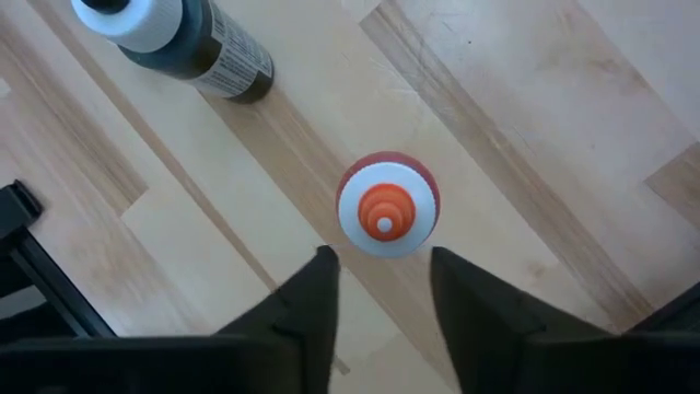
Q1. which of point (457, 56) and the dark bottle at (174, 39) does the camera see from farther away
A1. Point (457, 56)

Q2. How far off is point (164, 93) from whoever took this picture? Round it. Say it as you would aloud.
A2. Twenty centimetres

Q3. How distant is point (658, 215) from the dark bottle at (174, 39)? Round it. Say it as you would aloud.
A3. Twenty-three centimetres

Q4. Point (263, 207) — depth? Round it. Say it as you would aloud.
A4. Twenty centimetres

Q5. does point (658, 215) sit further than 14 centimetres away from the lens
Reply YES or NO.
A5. YES

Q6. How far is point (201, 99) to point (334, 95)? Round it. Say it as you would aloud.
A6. Eight centimetres

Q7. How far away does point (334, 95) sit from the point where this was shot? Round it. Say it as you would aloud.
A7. Nineteen centimetres

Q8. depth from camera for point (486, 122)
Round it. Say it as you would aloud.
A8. Nineteen centimetres

